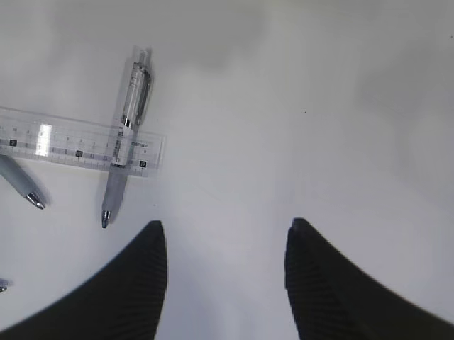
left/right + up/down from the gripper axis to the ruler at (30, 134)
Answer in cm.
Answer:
left: 15.0 / down: 2.6
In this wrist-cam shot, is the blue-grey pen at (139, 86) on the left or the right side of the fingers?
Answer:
left
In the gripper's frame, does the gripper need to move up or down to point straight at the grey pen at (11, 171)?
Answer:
down
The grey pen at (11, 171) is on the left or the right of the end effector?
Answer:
left
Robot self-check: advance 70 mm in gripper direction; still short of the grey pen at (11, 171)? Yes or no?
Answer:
yes
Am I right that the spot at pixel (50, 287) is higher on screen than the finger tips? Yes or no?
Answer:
no
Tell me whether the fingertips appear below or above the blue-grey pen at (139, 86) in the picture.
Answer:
below
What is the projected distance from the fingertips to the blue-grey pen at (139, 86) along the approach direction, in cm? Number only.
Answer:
18.1
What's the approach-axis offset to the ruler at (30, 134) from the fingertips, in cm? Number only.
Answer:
16.4
